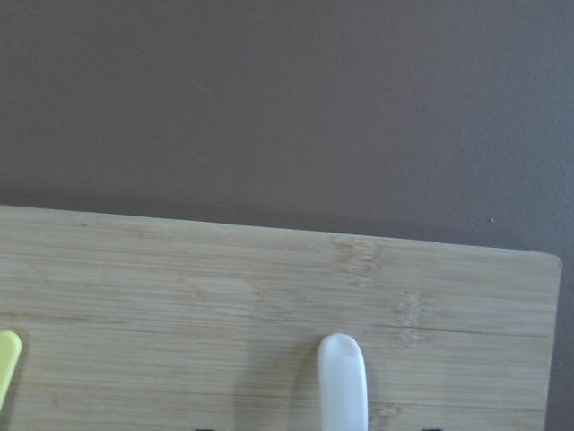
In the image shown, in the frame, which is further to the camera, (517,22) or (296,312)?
(517,22)

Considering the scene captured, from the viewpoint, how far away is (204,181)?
6.80 inches

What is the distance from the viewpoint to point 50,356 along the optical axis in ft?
0.499

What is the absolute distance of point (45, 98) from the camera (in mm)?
166

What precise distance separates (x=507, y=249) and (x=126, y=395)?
161 mm

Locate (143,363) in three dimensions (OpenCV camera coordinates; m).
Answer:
(-0.054, 0.054, 0.155)

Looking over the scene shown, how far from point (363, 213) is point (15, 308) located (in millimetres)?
139

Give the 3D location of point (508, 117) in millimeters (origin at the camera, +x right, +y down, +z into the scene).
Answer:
(98, -45, 185)

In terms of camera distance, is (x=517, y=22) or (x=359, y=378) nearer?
(x=359, y=378)

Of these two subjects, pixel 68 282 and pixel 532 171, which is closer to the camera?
pixel 68 282

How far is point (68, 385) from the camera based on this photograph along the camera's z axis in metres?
0.153

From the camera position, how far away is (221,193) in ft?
0.569

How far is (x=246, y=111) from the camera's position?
17.4 cm

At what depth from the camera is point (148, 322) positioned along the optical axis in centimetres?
15.5

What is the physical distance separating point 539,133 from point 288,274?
0.426 feet

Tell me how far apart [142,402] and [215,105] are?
0.119 meters

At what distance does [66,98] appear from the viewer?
0.548ft

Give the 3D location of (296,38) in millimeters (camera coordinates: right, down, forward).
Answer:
(4, -75, 175)

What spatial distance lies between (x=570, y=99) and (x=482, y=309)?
0.105 metres

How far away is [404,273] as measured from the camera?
165 mm

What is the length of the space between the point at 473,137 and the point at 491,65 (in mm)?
33
